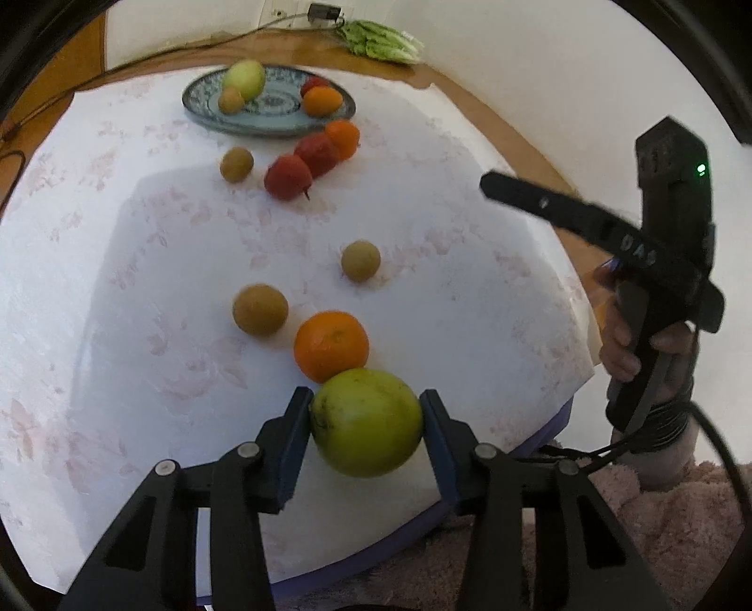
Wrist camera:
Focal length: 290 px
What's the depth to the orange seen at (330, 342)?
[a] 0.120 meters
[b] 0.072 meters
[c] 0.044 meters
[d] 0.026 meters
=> a
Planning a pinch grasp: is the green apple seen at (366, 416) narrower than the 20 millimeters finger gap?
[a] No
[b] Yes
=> a
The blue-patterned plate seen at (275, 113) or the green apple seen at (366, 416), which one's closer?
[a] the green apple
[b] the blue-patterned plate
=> a
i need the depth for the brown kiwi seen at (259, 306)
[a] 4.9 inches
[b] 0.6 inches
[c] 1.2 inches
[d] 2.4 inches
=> a
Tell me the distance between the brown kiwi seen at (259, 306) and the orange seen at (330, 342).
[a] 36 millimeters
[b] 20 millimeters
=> a
